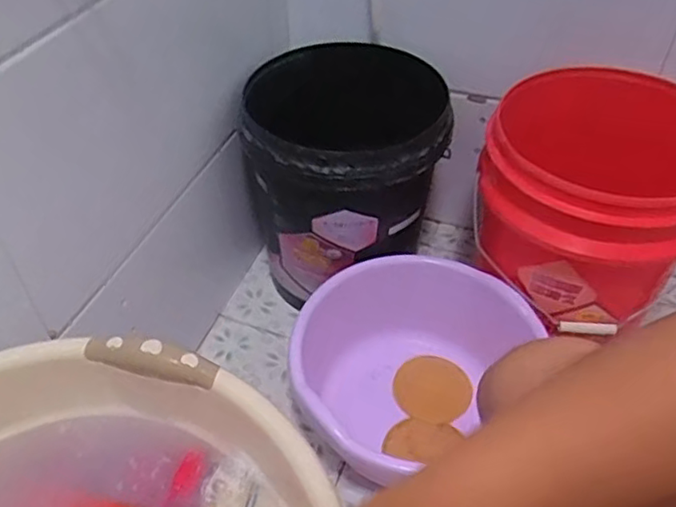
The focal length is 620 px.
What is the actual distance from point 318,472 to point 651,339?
0.252 meters

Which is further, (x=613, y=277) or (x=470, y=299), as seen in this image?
(x=470, y=299)

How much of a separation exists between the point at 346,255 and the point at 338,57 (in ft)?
1.098

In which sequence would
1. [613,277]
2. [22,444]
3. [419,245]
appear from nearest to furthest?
[22,444] < [613,277] < [419,245]

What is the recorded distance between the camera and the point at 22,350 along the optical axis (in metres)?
0.513

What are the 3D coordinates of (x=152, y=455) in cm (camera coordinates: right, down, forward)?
(-16.1, 17.5, 53.3)

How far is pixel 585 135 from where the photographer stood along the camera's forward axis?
1020 mm

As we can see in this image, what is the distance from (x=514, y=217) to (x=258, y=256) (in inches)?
21.63

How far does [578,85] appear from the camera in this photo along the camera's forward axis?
0.963m

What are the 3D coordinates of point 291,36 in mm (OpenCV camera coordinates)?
(-89, -414, 1185)

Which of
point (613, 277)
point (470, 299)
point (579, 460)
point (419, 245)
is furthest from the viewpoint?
point (419, 245)

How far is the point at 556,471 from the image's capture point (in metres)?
0.312

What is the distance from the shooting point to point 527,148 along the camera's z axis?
1031 millimetres

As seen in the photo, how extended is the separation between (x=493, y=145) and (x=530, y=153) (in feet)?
0.661

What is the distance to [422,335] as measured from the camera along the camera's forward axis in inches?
40.69

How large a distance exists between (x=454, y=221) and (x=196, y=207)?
1.747ft

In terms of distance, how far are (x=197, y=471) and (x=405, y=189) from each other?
0.518 metres

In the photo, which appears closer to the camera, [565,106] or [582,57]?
[565,106]

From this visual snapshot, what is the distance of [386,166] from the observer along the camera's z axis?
0.860 meters

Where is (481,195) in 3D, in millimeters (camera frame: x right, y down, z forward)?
(203, -83, 898)

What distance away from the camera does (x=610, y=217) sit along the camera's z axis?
2.505ft

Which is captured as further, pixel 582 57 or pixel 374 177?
pixel 582 57

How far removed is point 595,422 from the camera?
30.9cm
